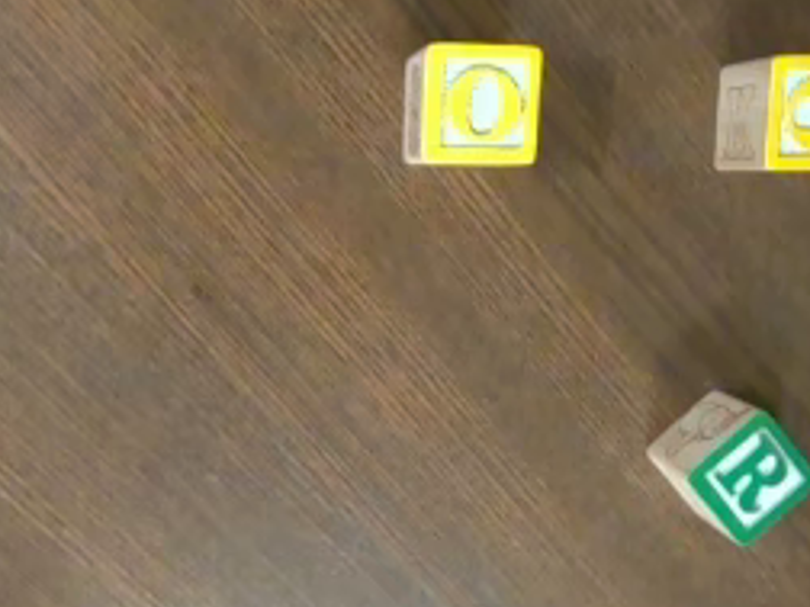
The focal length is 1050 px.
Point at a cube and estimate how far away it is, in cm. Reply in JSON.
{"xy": [801, 94], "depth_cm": 27.8}
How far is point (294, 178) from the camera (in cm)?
30.1
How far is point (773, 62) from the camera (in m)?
0.276
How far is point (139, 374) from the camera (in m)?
0.309
